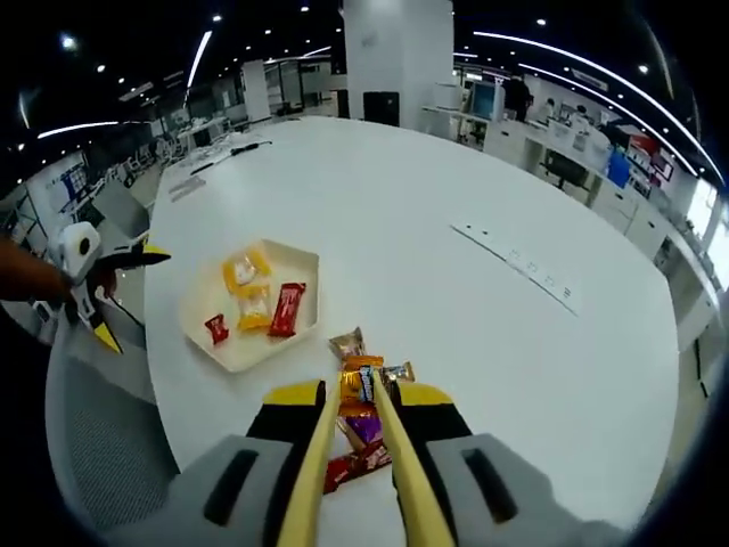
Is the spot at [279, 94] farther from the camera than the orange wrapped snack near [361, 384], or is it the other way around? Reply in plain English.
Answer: Of the pair the spot at [279, 94] and the orange wrapped snack near [361, 384], the one farther out is the spot at [279, 94].
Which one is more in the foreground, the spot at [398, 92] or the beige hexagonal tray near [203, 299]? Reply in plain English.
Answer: In this photo, of the spot at [398, 92] and the beige hexagonal tray near [203, 299], the one closer to the camera is the beige hexagonal tray near [203, 299].
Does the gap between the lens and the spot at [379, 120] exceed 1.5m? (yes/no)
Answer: yes
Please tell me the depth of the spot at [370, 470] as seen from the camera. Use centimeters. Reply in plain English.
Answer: The camera is separated from the spot at [370, 470] by 17cm.
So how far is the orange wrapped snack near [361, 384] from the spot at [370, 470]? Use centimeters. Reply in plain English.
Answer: The straight-line distance between the orange wrapped snack near [361, 384] and the spot at [370, 470] is 13cm.
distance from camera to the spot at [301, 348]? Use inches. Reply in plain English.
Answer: The spot at [301, 348] is at a depth of 11in.
